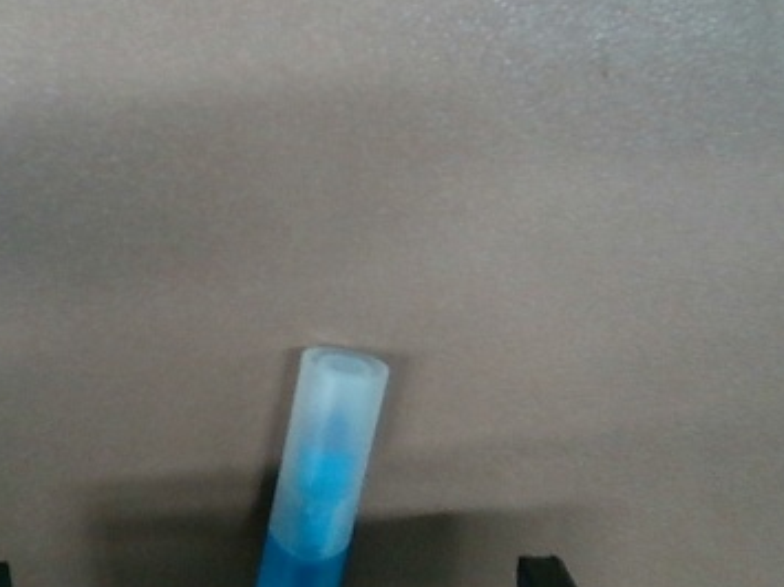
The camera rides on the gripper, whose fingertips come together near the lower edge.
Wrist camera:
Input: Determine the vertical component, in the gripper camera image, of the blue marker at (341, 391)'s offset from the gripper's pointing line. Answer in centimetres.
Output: Up: 3.8 cm
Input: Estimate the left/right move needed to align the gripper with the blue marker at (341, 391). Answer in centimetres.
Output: Right: 1.4 cm
